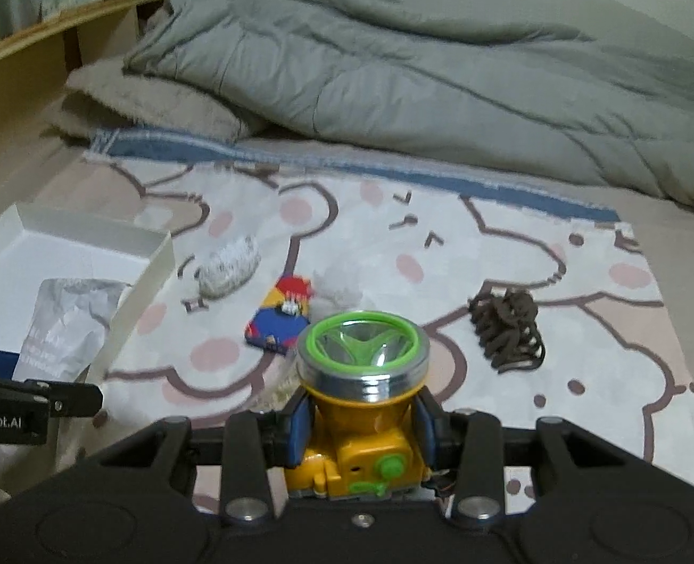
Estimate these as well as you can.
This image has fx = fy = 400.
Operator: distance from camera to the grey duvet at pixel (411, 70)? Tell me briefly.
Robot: Depth: 26.2 inches.
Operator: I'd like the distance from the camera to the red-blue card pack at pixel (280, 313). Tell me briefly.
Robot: Close to 14.6 inches.
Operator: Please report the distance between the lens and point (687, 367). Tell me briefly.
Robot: Its depth is about 12.3 inches.
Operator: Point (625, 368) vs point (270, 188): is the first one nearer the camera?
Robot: Yes.
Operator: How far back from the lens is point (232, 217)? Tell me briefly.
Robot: Looks like 20.1 inches.
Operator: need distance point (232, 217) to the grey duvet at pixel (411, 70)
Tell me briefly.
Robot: I'd say 17.3 inches.
